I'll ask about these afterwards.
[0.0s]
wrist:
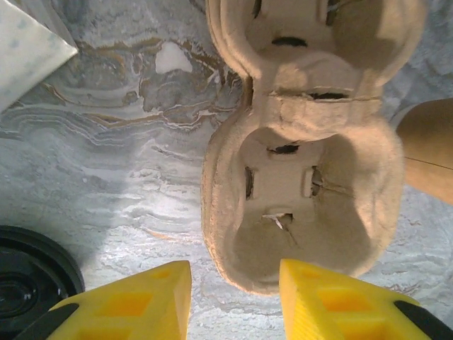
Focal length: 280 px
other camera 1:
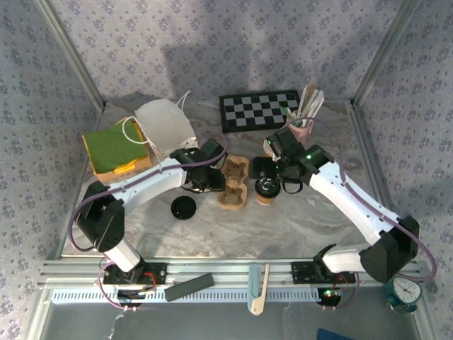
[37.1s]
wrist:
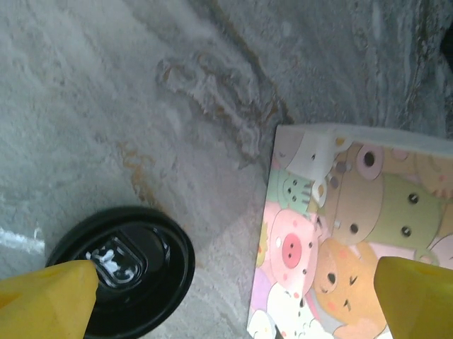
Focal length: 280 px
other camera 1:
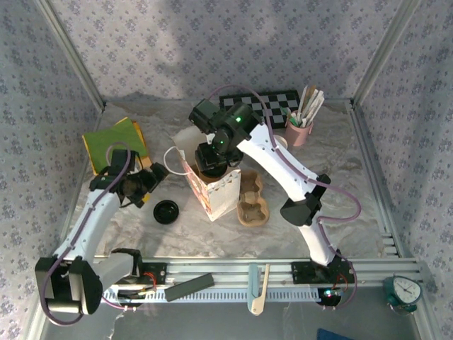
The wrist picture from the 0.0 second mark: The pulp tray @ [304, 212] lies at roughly 19.0 cm from the camera.
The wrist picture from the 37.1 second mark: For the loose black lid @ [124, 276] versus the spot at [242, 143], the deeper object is the spot at [242, 143].
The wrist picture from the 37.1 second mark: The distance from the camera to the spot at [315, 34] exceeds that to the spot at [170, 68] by 5.3 cm.
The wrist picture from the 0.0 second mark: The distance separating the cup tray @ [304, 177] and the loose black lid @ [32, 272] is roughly 17.3 cm.
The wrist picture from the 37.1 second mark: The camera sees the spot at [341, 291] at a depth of 18.1 cm.
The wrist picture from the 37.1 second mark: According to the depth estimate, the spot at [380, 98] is 30.1 cm from the camera.
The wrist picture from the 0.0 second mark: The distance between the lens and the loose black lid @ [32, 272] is 15.7 cm.
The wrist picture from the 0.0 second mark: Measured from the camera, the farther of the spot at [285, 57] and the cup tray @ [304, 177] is the cup tray @ [304, 177].
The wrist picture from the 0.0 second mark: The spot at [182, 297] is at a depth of 8.1 cm.
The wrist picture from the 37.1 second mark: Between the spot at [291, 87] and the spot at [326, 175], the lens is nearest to the spot at [326, 175].
